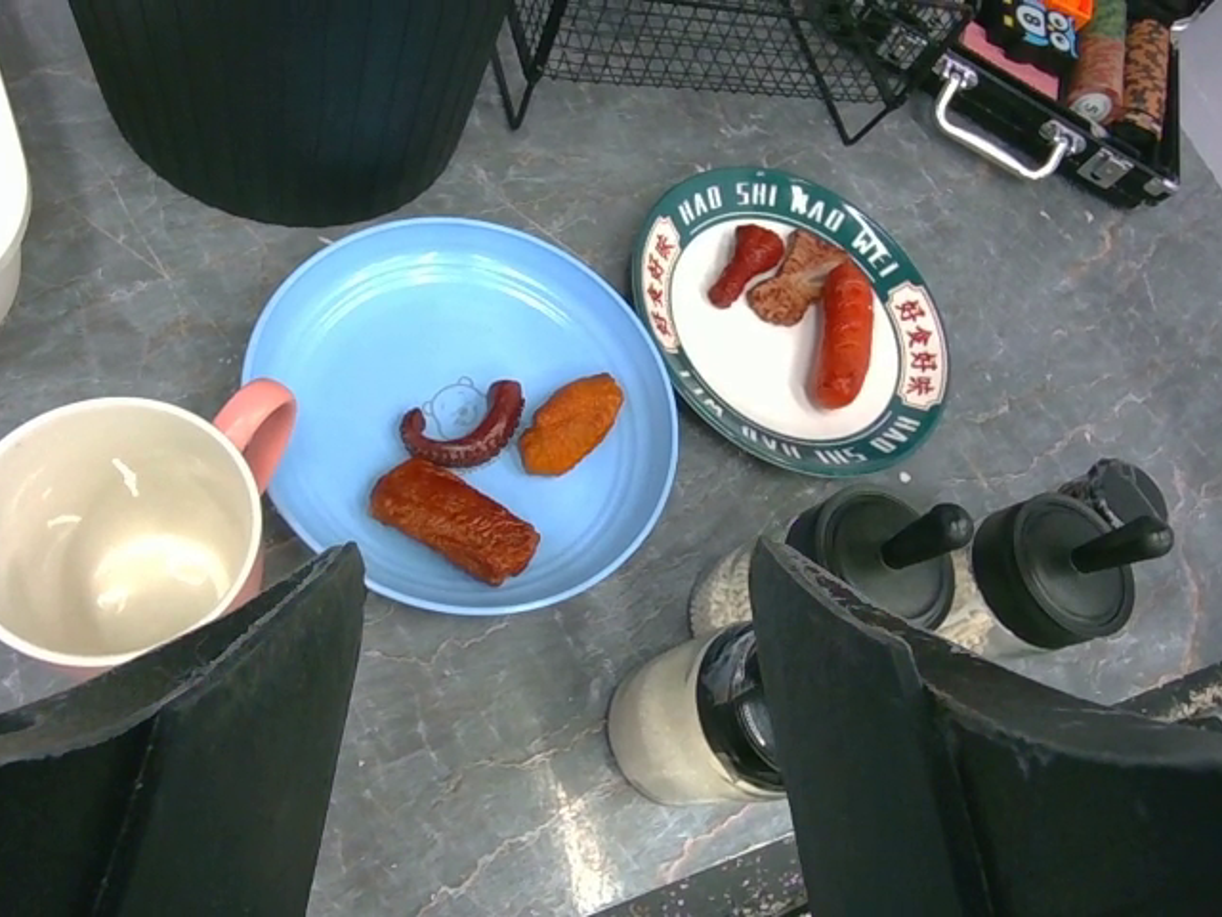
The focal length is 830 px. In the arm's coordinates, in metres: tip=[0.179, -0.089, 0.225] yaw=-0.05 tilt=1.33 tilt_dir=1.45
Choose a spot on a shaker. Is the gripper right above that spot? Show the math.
Shaker: pixel (690, 717)
Spot straight below the gripper: (412, 723)
Gap right in the picture ≈ 0.086 m
Gap up in the picture ≈ -0.005 m
Picture right, in the arm's axes = (cos(yaw), sin(yaw)) = (cos(-0.05), sin(-0.05)) = (0.999, -0.050)
Picture up, in the arm's axes = (-sin(yaw), cos(yaw)) = (0.050, 0.999)
Move = gap right × picture right + gap up × picture up = 0.086 × (0.999, -0.050) + (-0.005) × (0.050, 0.999) = (0.086, -0.009) m
Goal = tip + move = (0.179, -0.089) + (0.086, -0.009) = (0.265, -0.098) m
Length of the move = √(0.086² + (-0.009)²) = 0.086 m
Lined up (within 0.02 m)? 0.086 ≥ 0.02, so no
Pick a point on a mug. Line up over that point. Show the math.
Mug: pixel (105, 526)
Spot straight below the gripper: (412, 723)
Gap right in the picture ≈ -0.120 m
Gap up in the picture ≈ 0.059 m
Picture right, in the arm's axes = (cos(yaw), sin(yaw)) = (cos(-0.05), sin(-0.05)) = (0.999, -0.050)
Picture up, in the arm's axes = (-sin(yaw), cos(yaw)) = (0.050, 0.999)
Move = gap right × picture right + gap up × picture up = -0.120 × (0.999, -0.050) + 0.059 × (0.050, 0.999) = (-0.117, 0.065) m
Goal = tip + move = (0.179, -0.089) + (-0.117, 0.065) = (0.062, -0.024) m
Length of the move = √((-0.117)² + 0.065²) = 0.134 m
Lined up before moving (within 0.02 m)? 0.134 ≥ 0.02, so no
